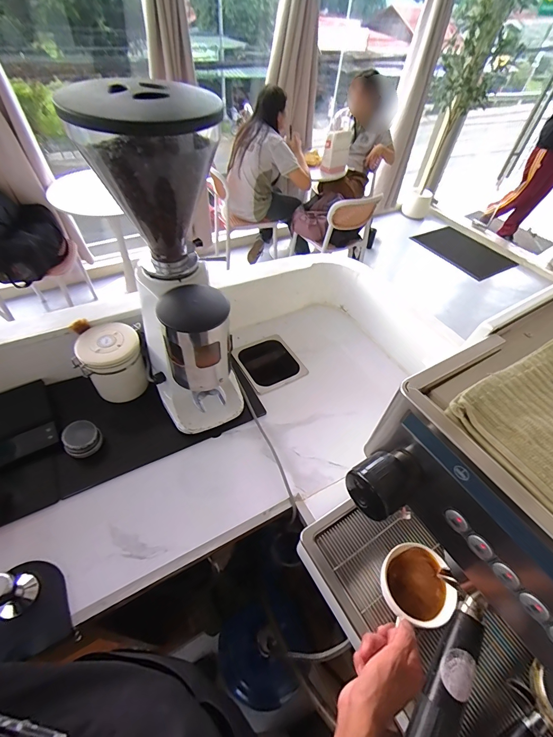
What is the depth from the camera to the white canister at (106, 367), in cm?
78.1
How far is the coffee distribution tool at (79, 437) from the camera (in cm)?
69.2
